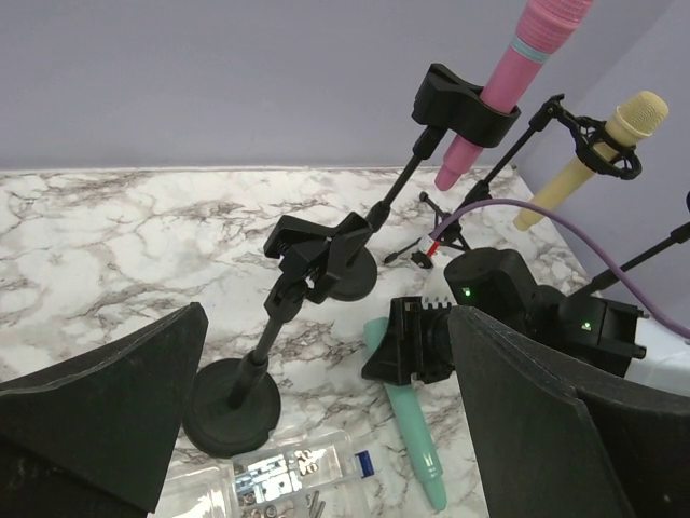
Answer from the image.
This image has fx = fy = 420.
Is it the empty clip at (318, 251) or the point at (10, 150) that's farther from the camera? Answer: The point at (10, 150)
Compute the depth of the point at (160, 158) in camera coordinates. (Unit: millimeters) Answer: 621 mm
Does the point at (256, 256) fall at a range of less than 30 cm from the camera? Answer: No
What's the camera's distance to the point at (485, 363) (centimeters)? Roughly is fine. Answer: 11 cm
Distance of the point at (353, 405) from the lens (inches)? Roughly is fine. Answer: 21 in
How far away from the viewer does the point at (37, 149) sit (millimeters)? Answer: 537 mm
